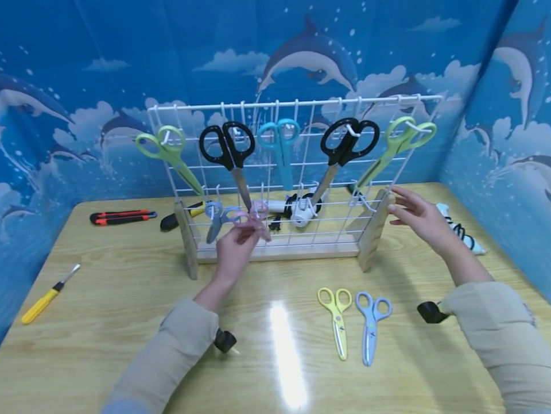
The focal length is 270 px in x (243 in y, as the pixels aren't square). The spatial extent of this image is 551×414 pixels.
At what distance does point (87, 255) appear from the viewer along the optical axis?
0.564 meters

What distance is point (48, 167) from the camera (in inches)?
22.73

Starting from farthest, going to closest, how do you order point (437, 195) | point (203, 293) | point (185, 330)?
point (437, 195)
point (203, 293)
point (185, 330)

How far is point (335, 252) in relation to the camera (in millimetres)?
601

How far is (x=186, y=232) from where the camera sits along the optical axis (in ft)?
1.558

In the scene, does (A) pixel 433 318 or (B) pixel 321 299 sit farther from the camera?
(B) pixel 321 299

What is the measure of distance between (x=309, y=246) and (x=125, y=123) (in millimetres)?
486

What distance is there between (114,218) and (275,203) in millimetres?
402

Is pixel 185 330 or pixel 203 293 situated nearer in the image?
pixel 185 330

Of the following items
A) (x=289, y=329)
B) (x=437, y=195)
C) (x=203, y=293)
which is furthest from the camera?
(x=437, y=195)

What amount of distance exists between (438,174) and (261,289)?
61.1 centimetres

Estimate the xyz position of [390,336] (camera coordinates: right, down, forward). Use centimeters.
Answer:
(19.6, 24.7, 49.5)

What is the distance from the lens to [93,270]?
0.543 metres

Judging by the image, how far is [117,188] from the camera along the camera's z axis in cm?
66.7

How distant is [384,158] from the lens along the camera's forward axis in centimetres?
39.3

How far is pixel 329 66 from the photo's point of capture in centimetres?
53.2

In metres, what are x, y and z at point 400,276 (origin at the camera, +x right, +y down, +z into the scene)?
(0.249, 0.155, 0.585)

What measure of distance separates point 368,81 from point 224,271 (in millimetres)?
496

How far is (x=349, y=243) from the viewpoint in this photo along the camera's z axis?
60.2cm

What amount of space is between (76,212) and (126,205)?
0.124 m

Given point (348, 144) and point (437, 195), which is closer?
point (348, 144)

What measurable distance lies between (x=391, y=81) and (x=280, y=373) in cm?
63.3

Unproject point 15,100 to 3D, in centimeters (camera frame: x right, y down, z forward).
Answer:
(-50.1, -23.0, 47.2)
